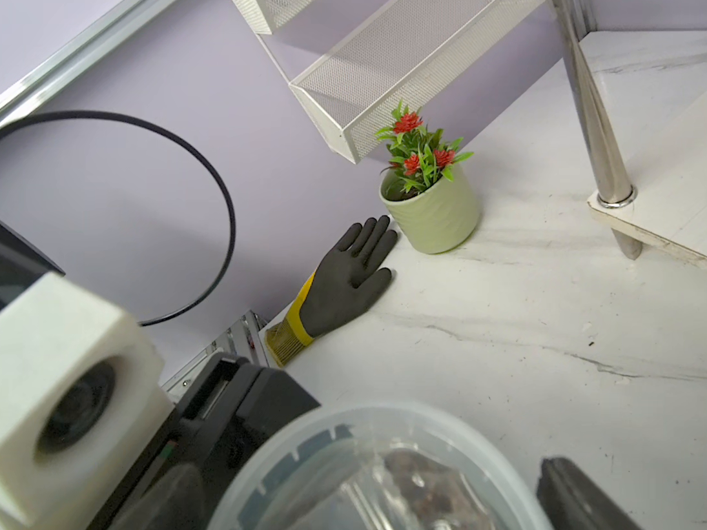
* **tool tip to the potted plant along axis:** 39.4 centimeters
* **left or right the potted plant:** right
